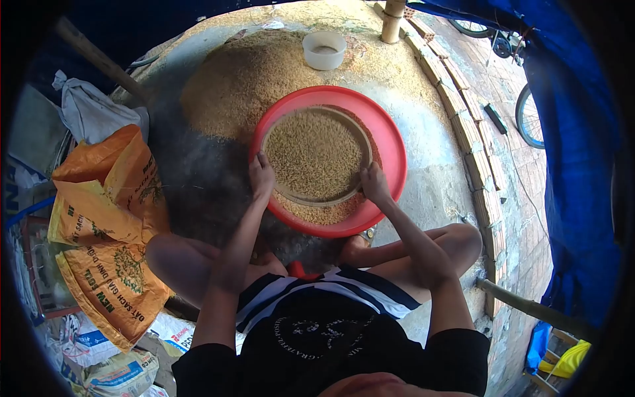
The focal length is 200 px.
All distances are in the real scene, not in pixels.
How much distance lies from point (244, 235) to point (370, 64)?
875 mm

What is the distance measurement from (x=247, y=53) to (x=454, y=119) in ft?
2.961

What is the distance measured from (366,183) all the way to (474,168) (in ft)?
2.108

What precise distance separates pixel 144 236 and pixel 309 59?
905 millimetres

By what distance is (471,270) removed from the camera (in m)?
0.699

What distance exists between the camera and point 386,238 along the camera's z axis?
699 mm

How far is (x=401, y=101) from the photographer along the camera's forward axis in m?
0.753

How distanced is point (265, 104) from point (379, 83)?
19.56 inches

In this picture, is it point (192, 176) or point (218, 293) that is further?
point (192, 176)

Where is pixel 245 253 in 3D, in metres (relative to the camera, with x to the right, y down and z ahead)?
(-0.143, 0.114, 0.388)

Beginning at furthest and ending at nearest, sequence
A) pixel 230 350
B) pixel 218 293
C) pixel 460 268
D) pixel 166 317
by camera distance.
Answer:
pixel 166 317 → pixel 460 268 → pixel 218 293 → pixel 230 350

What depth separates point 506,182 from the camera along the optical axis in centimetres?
75.0

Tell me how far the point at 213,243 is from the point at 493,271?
122.9cm

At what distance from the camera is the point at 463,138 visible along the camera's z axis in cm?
69.8

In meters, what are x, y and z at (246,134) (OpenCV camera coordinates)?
(-0.249, -0.227, 0.684)

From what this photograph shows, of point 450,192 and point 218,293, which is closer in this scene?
point 218,293

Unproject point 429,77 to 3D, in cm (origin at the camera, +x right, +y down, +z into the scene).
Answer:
(56.0, -58.7, 75.2)

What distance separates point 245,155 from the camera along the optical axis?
0.697 meters

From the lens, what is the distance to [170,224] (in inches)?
24.15

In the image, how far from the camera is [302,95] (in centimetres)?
60.0

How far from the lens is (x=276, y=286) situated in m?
0.435

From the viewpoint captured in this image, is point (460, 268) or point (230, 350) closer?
point (230, 350)

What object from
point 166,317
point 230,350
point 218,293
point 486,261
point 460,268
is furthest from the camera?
point 486,261
